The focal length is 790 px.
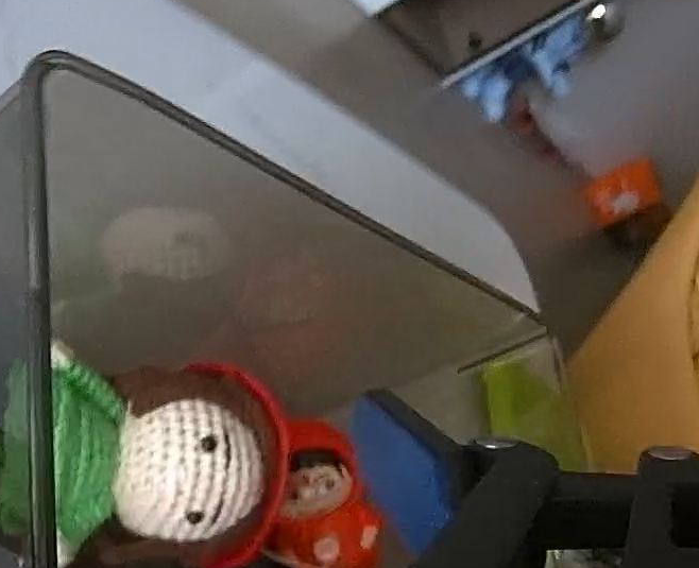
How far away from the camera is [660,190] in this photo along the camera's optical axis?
329.4 cm

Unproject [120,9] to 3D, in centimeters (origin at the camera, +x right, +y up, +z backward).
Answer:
(-12.8, 15.8, -42.3)

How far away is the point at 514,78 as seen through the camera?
8.595 ft

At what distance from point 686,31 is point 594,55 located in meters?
0.369

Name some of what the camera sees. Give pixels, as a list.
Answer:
- crocheted doll (172, 465)
- clear smoky acrylic box (278, 242)

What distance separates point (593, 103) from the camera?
2892mm

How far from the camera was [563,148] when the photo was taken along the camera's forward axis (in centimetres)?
315.7

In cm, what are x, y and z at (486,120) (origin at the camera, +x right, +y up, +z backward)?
(47.0, 53.3, -261.6)

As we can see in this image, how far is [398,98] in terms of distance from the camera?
201.0 centimetres

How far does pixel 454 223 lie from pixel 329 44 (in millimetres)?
1154

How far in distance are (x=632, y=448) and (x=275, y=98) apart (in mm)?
779

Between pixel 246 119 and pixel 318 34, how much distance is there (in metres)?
1.343

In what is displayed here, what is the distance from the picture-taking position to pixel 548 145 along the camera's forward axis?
3168 mm

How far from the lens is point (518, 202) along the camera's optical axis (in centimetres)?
251.0

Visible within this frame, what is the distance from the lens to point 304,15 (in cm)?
174.7
